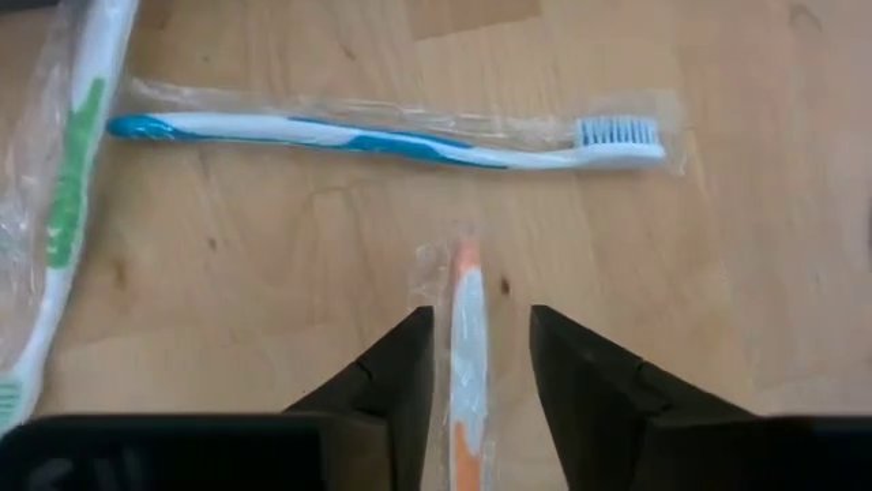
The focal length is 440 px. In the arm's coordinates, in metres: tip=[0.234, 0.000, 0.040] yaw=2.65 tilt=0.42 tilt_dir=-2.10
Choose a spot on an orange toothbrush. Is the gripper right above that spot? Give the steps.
Orange toothbrush: at (469, 328)
Going straight down, the gripper lands at: (466, 309)
Gap right in the image: about 0.001 m
Gap up in the image: about -0.006 m
Image right, in the arm's axes = (cos(yaw), sin(yaw)) = (cos(2.65), sin(2.65)) = (-0.882, 0.472)
Image up, in the arm's axes = (-sin(yaw), cos(yaw)) = (-0.472, -0.882)
Move = gap right * image right + gap up * image up = 0.001 * (-0.882, 0.472) + (-0.006) * (-0.472, -0.882) = (0.002, 0.006) m
Goal = tip + move = (0.234, 0.000) + (0.002, 0.006) = (0.236, 0.006) m
Length of the move = sqrt(0.002^2 + 0.006^2) = 0.006 m
Lined up (within 0.02 m)? 0.006 < 0.02, so yes
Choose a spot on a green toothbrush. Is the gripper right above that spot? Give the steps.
Green toothbrush: at (57, 205)
Going straight down, the gripper lands at: (466, 309)
Gap right in the image: about -0.132 m
Gap up in the image: about 0.033 m
Image right, in the arm's axes = (cos(yaw), sin(yaw)) = (cos(2.65), sin(2.65)) = (-0.882, 0.472)
Image up, in the arm's axes = (-sin(yaw), cos(yaw)) = (-0.472, -0.882)
Move = gap right * image right + gap up * image up = -0.132 * (-0.882, 0.472) + 0.033 * (-0.472, -0.882) = (0.101, -0.091) m
Goal = tip + move = (0.234, 0.000) + (0.101, -0.091) = (0.335, -0.091) m
Length of the move = sqrt(0.101^2 + (-0.091)^2) = 0.136 m
Lined up (within 0.02 m)? 0.136 >= 0.02, so no
